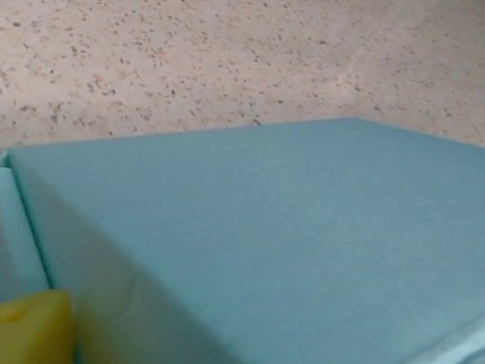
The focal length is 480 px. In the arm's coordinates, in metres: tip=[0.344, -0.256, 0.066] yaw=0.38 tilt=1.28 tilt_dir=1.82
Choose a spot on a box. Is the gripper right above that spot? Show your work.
Box: pixel (304, 268)
Spot straight below the gripper: (187, 320)
Offset right in the image ≈ 0.009 m
Offset up in the image ≈ -0.001 m
Image right, in the arm's axes = (cos(yaw), sin(yaw)) = (cos(0.38), sin(0.38)) = (0.929, 0.371)
Image up, in the arm's axes = (-sin(yaw), cos(yaw)) = (-0.371, 0.929)
Move = offset right * image right + offset up * image up = 0.009 * (0.929, 0.371) + (-0.001) * (-0.371, 0.929) = (0.009, 0.002) m
Target = tip + move = (0.344, -0.256) + (0.009, 0.002) = (0.353, -0.254) m
Distance to move = sqrt(0.009^2 + 0.002^2) = 0.009 m
Lined up (within 0.02 m)? 0.009 < 0.02, so yes
